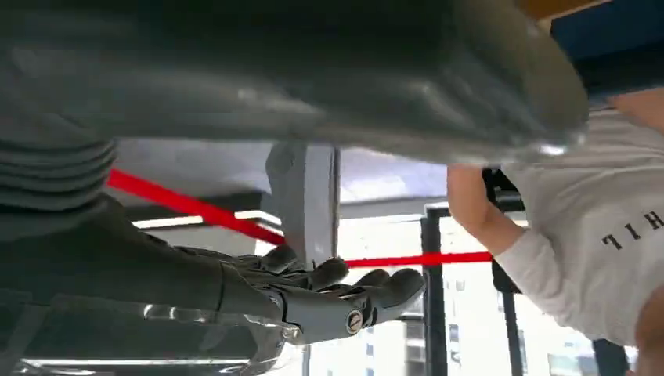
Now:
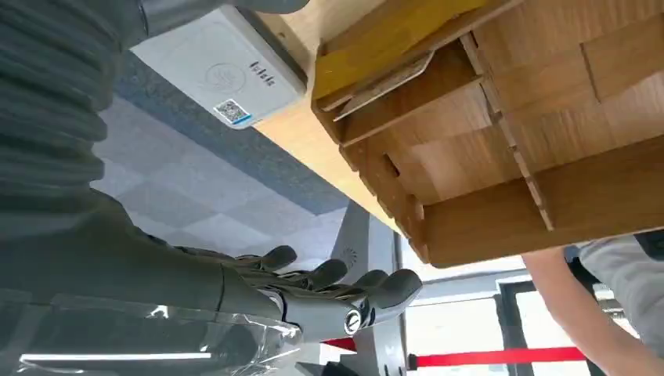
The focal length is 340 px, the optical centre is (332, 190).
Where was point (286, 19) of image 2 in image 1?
out of view
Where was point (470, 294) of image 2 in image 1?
[398, 216]
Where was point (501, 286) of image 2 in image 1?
[428, 210]
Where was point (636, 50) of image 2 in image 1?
out of view
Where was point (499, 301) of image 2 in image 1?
[424, 224]
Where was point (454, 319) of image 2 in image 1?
[382, 239]
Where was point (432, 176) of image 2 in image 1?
out of view
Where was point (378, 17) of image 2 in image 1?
out of view
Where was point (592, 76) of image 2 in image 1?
out of view
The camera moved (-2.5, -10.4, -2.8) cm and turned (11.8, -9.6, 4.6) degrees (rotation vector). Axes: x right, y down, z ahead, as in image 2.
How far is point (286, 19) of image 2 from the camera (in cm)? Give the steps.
Match in image 1: out of view, so can't triangulate
Depth by eye: about 25.0 cm
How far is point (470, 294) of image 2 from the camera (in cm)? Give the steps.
Match in image 1: (398, 216)
Lens distortion: small
Without the rotation = (398, 216) rotated by (-11.8, 9.6, -4.6) degrees = (469, 283)
Parallax in y = 283 - 294 = -11 px
Pixels from centre = 283 - 190 = 93 px
Depth = (focal length * move down - pixels from centre * move ahead) / parallax = (340 * (-10.4) - 93 * (-2.8)) / (-11) = (-3536 - (-260.4)) / (-11) = -3275.6 / (-11) = 297.8 cm
